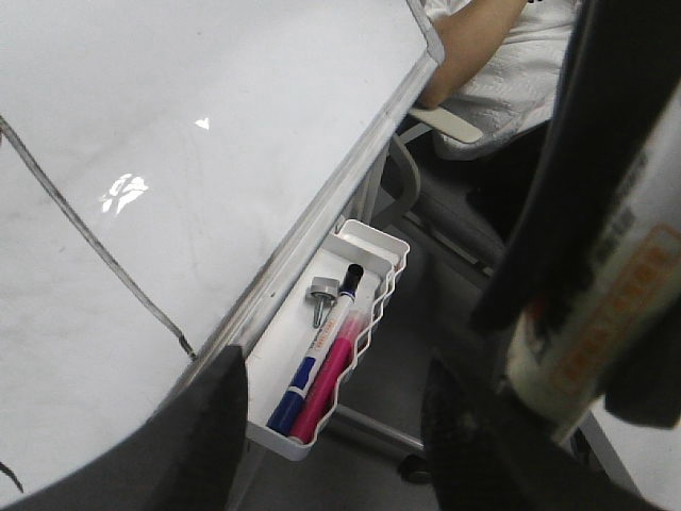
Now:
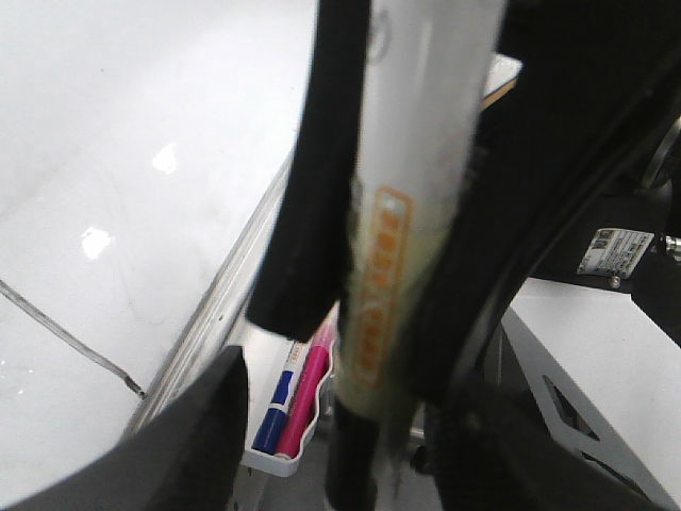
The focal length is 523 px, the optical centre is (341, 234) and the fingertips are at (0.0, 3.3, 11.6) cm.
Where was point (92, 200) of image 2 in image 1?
[173, 159]
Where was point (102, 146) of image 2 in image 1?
[189, 108]
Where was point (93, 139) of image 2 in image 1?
[182, 101]
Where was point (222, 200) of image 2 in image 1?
[288, 181]
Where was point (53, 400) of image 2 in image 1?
[113, 347]
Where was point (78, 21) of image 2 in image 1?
out of view
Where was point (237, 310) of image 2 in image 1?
[288, 290]
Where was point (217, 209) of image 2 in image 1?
[282, 188]
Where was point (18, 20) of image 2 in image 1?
out of view
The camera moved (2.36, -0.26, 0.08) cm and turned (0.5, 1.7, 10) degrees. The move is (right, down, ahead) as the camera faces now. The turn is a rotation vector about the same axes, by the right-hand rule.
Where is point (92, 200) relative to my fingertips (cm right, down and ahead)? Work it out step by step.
Same point in image 1: (173, 159)
Lens distortion: small
With the camera's turn undone = (173, 159) rotated by (-0.5, -1.7, -10) degrees = (146, 195)
Parallax in x = 146 − 92 = 54 px
Pixels from centre = 146 − 341 = -195 px
Depth = (focal length × move right − pixels from centre × move ahead) / parallax = (523 × 2.36 − (-195) × 0.08) / 54 = (1234.28 − (-15.6)) / 54 = 1249.88 / 54 = 23.1 cm
Right of the camera = (x − centre x) × depth / focal length = (92 − 341) × 23.1 / 523 = -11.0 cm
Down from the camera = (y − centre y) × depth / focal length = (200 − 234) × 23.1 / 523 = -1.5 cm
Offset = (right, down, depth) − fingertips = (-11.0, -1.5, 23.1) − (0.0, 3.3, 11.6) = (-11.0, -4.8, 11.5) cm
Would closing now pinch that exact spot? no
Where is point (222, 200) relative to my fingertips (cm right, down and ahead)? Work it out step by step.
Same point in image 1: (288, 181)
Lens distortion: small
With the camera's turn undone = (288, 181) rotated by (-0.5, -1.7, -10) degrees = (264, 197)
Parallax in x = 264 − 222 = 42 px
Pixels from centre = 264 − 341 = -77 px
Depth = (focal length × move right − pixels from centre × move ahead) / parallax = (523 × 2.36 − (-77) × 0.08) / 42 = (1234.28 − (-6.16)) / 42 = 1240.44 / 42 = 29.5 cm
Right of the camera = (x − centre x) × depth / focal length = (222 − 341) × 29.5 / 523 = -6.7 cm
Down from the camera = (y − centre y) × depth / focal length = (200 − 234) × 29.5 / 523 = -1.9 cm
Offset = (right, down, depth) − fingertips = (-6.7, -1.9, 29.5) − (0.0, 3.3, 11.6) = (-6.7, -5.2, 17.9) cm
Would closing now pinch that exact spot? no
